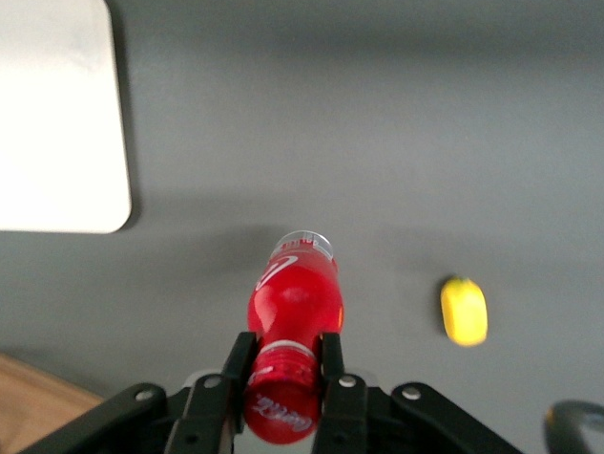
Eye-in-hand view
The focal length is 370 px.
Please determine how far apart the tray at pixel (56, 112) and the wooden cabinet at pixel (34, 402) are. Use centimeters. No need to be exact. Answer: Roughly 36 cm in a straight line.
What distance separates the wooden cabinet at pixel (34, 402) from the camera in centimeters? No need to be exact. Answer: It's about 47 cm away.
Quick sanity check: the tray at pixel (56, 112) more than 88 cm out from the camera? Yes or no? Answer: No.
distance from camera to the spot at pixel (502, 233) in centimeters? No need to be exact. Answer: It's about 43 cm away.
